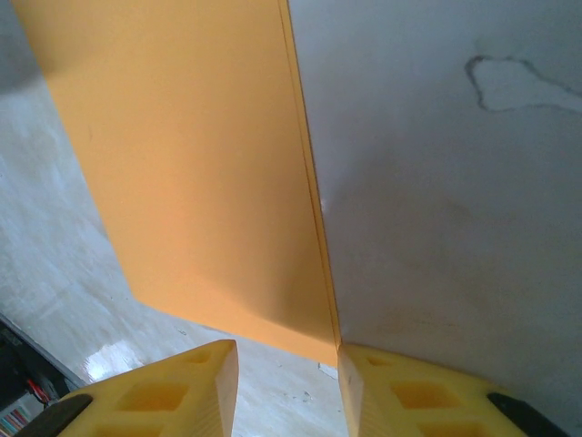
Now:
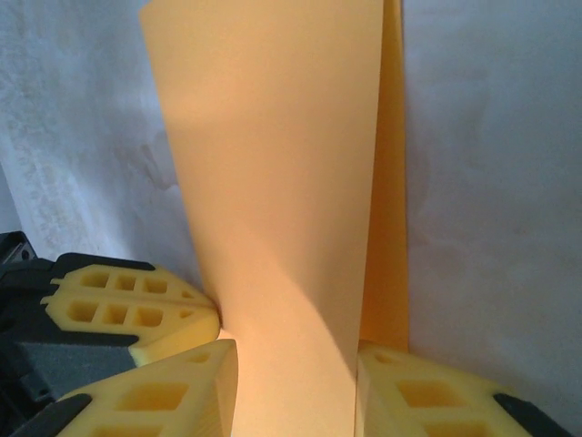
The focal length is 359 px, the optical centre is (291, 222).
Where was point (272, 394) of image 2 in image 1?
[155, 182]
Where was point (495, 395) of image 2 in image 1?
on the gripper
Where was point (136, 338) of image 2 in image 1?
out of view
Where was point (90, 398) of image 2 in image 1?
on the gripper
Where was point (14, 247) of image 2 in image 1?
out of view
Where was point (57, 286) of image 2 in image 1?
out of view
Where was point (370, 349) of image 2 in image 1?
on the gripper
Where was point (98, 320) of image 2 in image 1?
out of view
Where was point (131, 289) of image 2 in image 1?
out of view
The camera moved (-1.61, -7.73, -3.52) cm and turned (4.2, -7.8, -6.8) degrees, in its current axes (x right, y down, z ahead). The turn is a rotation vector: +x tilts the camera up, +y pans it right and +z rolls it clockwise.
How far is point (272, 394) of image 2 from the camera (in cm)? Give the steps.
In image 1: (155, 182)
Lens distortion: small
Corrected for the turn = (155, 182) rotated by (-4.2, 7.8, 6.8) degrees = (213, 197)
Shift in y = 197 - 394 = -197 px
Pixels from centre = 197 - 222 = -25 px
Depth = (focal length * move down - pixels from centre * move ahead) / shift = (359 * (-7.73) - (-25) * (-3.52)) / (-197) = (-2775.07 - 88) / (-197) = -2863.07 / (-197) = 14.5 cm
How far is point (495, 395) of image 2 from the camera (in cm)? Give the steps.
In image 1: it moves with the camera, so can't triangulate
Depth by eye ≈ 6.3 cm
